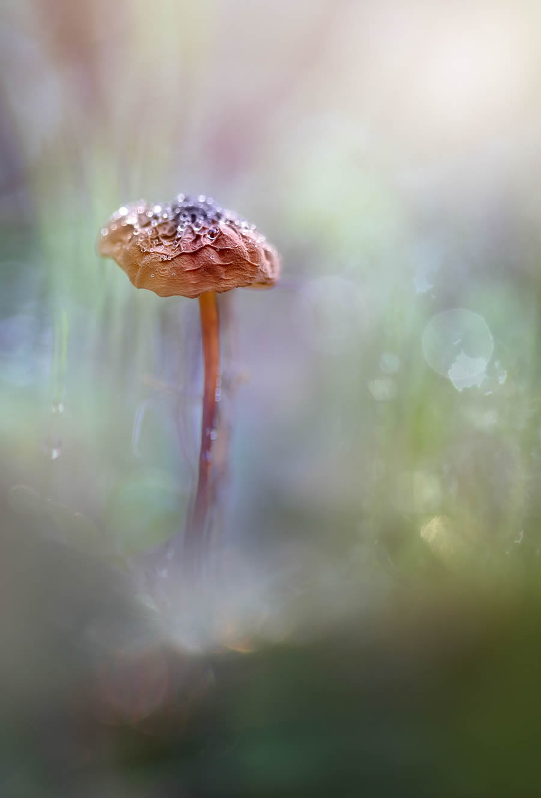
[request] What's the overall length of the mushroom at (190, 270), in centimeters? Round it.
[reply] Roughly 3 centimetres at its longest.
